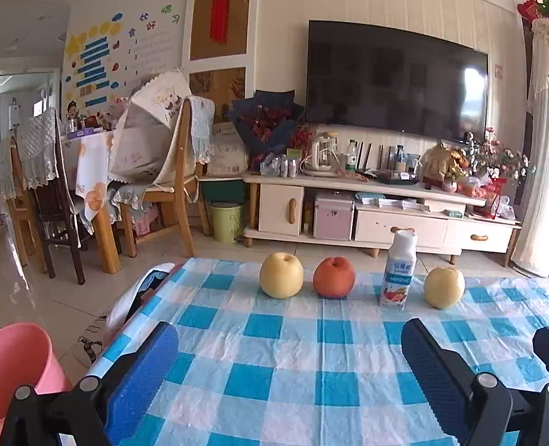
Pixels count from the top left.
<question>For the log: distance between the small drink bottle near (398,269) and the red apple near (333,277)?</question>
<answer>approx 0.11 m</answer>
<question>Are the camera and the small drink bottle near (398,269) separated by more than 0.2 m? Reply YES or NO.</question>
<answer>YES.</answer>
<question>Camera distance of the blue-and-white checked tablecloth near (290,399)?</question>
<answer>Roughly 0.29 m from the viewpoint.</answer>
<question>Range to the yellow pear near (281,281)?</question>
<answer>It's 0.46 m away.</answer>
